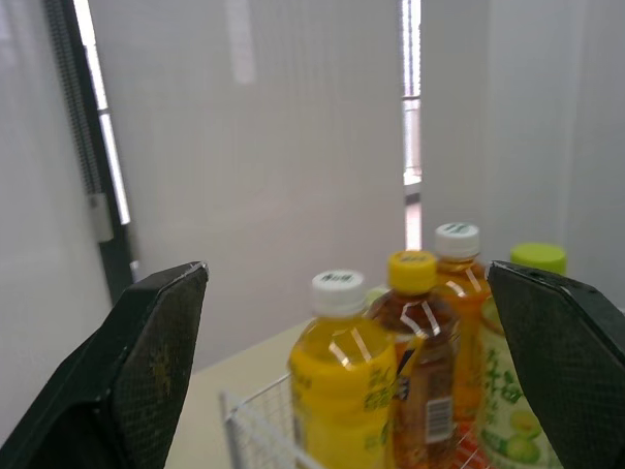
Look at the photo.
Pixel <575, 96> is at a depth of 84.8 cm.
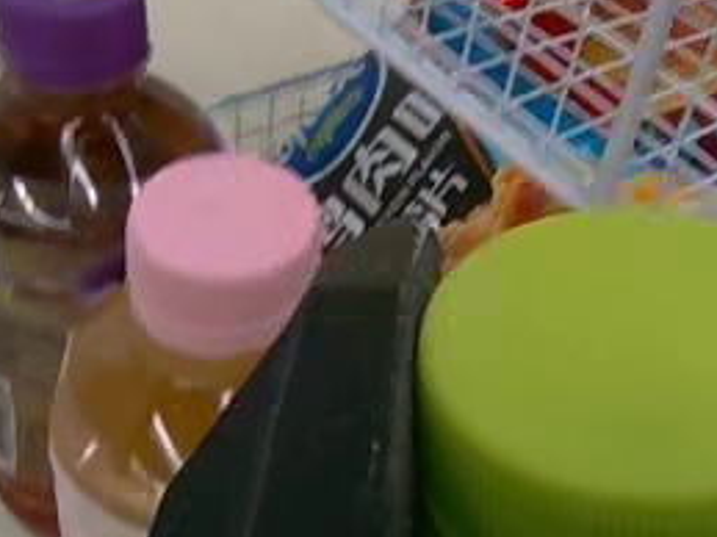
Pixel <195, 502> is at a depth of 6.6 cm.
